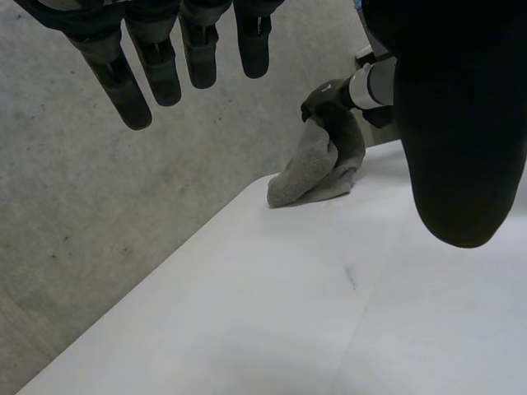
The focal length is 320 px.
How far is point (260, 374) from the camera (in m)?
0.313
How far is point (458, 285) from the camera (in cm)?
29.3
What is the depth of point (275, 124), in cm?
110.3
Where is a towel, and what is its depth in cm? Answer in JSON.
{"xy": [328, 156], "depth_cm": 56.0}
